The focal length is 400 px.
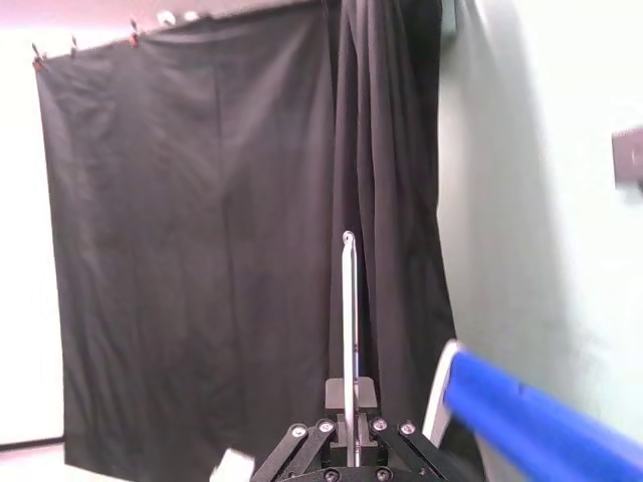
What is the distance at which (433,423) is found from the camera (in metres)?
0.50

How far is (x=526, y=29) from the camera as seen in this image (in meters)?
0.89

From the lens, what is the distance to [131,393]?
1363 mm

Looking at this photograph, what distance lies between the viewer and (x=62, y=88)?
144.6 centimetres

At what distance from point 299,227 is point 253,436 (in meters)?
0.68

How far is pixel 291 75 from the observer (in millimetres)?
1223

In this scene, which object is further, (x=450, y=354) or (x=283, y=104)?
(x=283, y=104)

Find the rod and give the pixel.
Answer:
(350,322)

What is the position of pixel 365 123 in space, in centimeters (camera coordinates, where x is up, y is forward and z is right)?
(31.3, 99.5, 10.0)

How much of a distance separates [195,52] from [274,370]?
3.525 feet

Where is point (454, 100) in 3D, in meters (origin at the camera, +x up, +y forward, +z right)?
(0.459, 1.233, 0.404)

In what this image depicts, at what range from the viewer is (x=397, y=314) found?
91.1 centimetres

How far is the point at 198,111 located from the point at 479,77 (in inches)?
34.39

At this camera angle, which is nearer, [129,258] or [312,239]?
[312,239]

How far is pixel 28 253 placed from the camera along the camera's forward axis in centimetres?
145.0

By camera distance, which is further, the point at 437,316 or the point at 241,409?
the point at 241,409

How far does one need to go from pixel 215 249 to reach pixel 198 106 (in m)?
0.48

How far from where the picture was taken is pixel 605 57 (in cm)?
68.9
